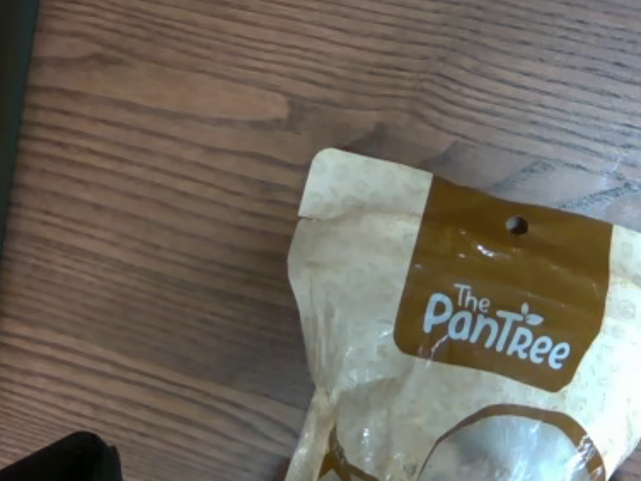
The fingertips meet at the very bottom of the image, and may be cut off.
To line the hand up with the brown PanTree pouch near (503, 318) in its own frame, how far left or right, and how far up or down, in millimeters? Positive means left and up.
-43, -22
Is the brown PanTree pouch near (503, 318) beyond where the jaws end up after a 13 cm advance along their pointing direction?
No.
